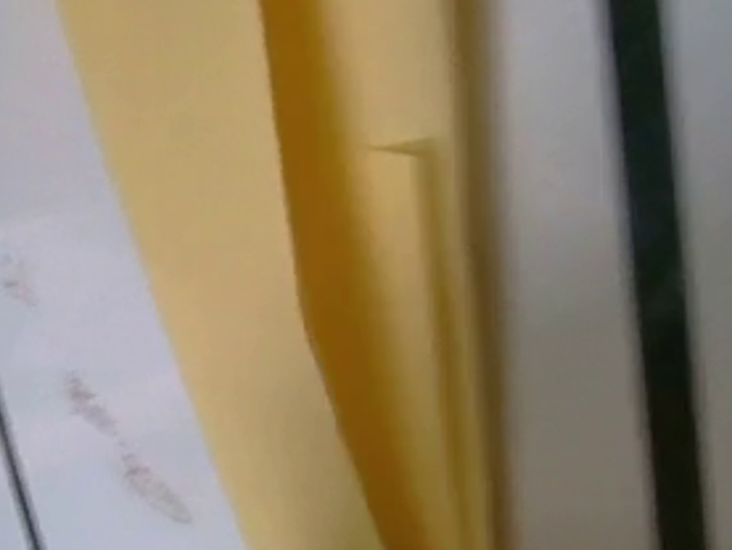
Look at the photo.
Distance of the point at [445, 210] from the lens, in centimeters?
7.0 cm

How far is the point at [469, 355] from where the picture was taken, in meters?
0.073 m

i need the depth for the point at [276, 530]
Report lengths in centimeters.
9.3 cm

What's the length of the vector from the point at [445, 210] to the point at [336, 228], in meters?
0.009 m

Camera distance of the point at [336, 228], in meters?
0.076 m

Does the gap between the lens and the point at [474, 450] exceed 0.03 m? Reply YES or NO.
YES

